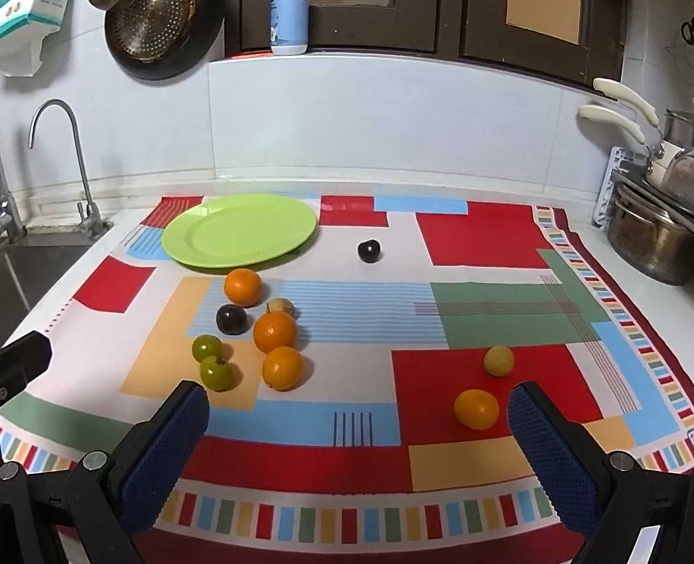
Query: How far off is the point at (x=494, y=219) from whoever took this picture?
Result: Around 55.9 centimetres.
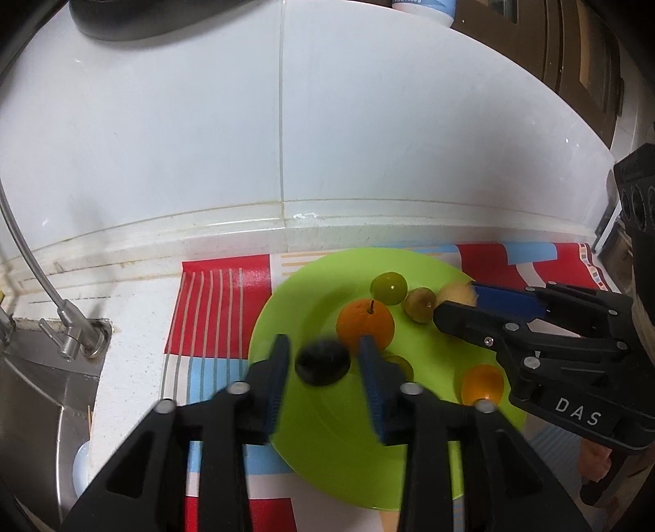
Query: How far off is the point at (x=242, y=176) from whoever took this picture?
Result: Around 19.5 centimetres.
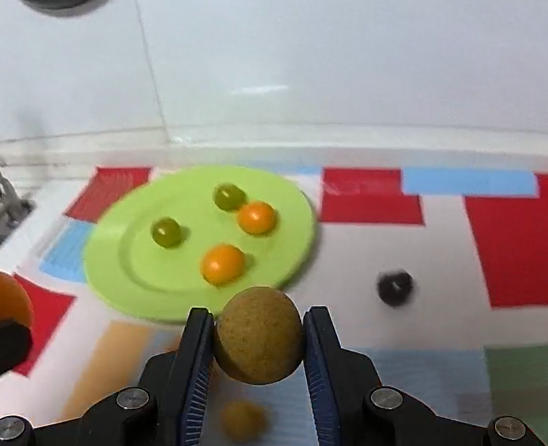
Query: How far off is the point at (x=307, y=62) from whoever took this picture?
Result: Around 40.6 centimetres.
